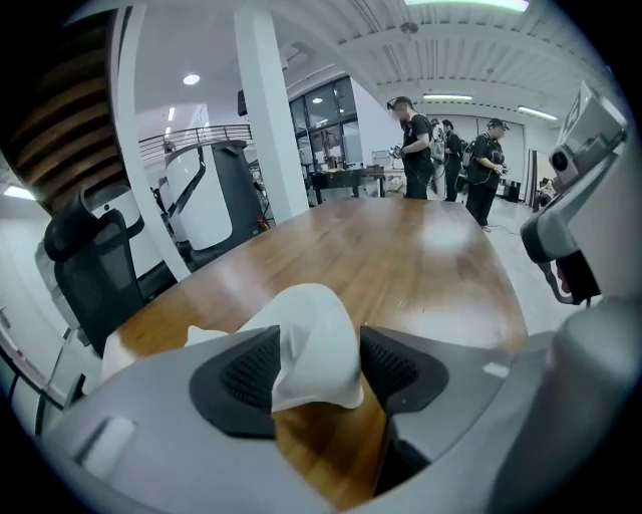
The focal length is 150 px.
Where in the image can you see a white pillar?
[267, 110]

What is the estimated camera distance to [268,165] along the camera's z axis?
1.003 metres

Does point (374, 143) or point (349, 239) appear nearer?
point (349, 239)

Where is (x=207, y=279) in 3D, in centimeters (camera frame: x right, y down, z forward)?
(-27.1, 5.8, 30.9)

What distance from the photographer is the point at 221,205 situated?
1086mm

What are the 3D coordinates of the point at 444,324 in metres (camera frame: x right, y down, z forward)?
(0.140, 0.079, 0.134)

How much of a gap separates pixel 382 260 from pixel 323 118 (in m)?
7.301

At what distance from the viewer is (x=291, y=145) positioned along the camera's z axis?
0.979 m

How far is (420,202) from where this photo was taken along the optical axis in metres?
0.527

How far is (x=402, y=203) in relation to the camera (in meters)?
0.549

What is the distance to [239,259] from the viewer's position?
0.366m

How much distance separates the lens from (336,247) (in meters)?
0.329

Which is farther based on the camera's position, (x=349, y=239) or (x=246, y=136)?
(x=246, y=136)

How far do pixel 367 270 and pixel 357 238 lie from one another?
12.5 cm

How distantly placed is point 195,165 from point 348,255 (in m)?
1.360

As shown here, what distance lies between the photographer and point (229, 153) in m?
1.024

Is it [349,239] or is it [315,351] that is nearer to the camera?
[315,351]

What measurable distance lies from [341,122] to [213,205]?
6.163m
